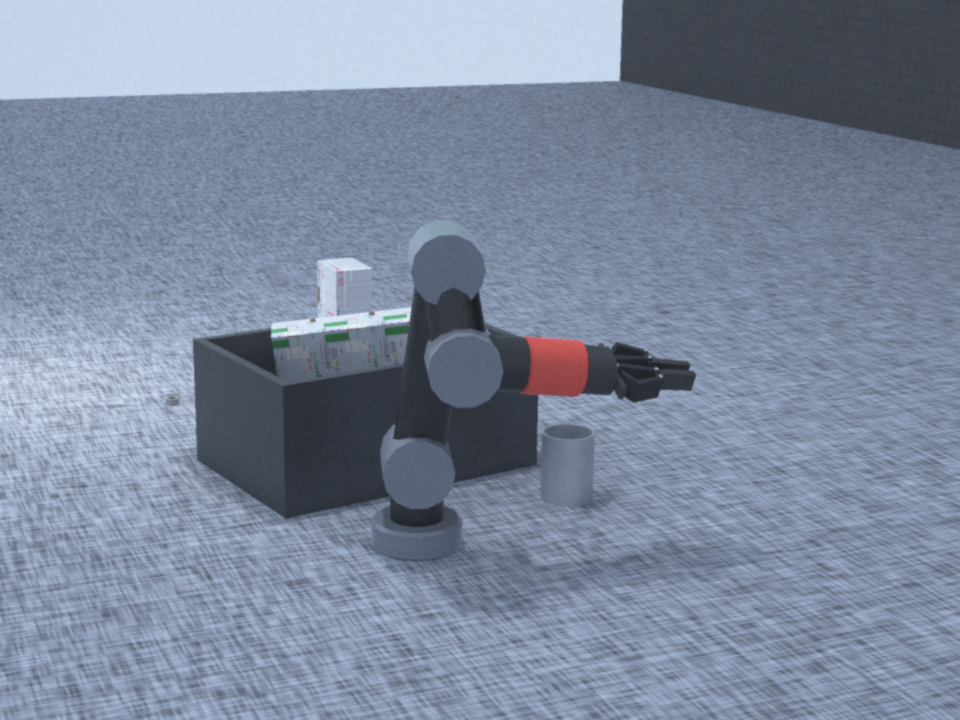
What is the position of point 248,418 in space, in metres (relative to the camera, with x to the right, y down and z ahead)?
(-0.291, 0.074, 2.023)

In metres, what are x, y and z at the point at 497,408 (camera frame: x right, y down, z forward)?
(0.023, 0.064, 2.119)

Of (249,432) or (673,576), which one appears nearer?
(673,576)

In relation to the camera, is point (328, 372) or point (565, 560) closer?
point (565, 560)

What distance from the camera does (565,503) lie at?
6.648 ft

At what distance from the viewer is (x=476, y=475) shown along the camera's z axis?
83.66 inches

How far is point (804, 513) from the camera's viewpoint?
2013 mm

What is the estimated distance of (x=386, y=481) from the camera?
1.825 meters

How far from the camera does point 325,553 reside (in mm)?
1868

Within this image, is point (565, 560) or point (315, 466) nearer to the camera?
point (565, 560)

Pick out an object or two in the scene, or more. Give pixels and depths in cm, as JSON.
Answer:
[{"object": "mug", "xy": [567, 464], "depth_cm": 201.2}]

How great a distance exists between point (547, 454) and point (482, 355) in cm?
31.6

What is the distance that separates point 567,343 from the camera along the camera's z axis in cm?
180.8

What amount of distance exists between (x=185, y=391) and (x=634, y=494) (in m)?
0.789

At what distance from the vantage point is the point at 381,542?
6.090 feet

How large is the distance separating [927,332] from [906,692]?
4.812 ft

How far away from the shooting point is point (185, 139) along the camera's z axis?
207.72 inches

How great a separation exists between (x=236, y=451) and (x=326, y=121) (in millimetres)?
3847
